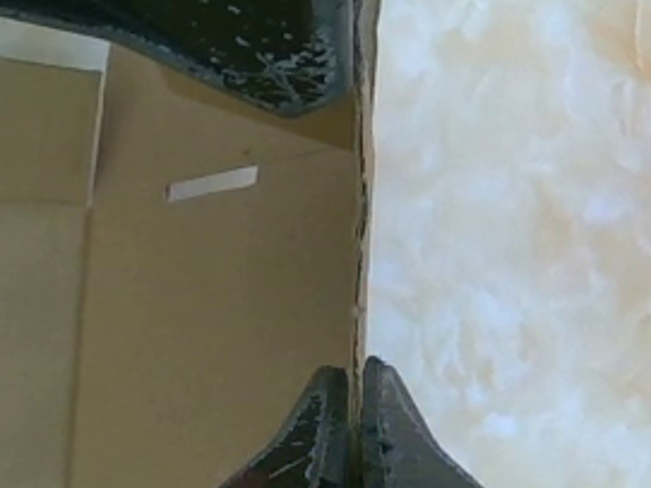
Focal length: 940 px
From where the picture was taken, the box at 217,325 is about 0.250 m away.
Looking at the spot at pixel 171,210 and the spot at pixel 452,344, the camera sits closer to the spot at pixel 171,210.
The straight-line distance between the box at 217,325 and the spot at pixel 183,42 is 0.146 m.
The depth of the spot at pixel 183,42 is 0.111 m.
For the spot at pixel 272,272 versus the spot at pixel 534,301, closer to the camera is the spot at pixel 272,272.
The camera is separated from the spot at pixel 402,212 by 0.283 m.
